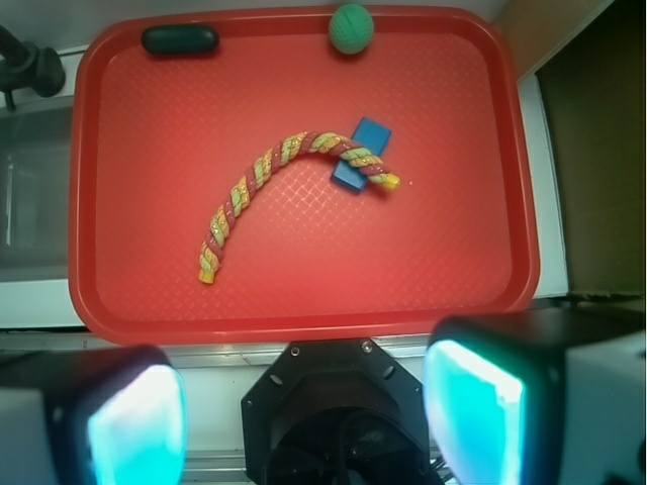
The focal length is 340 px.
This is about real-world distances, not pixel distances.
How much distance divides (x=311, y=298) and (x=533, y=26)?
0.304 metres

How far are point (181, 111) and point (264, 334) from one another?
211 mm

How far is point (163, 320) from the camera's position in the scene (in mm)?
282

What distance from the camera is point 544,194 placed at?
0.306 metres

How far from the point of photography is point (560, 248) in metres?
0.302

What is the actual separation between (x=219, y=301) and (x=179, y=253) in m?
0.055

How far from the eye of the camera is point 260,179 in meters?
0.283

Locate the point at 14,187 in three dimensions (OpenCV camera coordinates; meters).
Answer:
(-0.284, -0.058, 0.300)

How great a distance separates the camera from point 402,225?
0.291 metres

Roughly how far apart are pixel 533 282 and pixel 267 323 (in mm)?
229

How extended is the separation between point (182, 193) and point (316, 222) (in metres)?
0.121

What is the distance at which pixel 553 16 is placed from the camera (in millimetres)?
239

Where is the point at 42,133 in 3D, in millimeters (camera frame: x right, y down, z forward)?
(-258, -111, 303)

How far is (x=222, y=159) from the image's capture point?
0.294m

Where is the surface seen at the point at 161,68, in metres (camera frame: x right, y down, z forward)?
(-0.136, -0.167, 0.300)

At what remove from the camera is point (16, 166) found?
30.1 centimetres

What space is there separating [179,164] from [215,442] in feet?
0.809

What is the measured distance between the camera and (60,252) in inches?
11.65
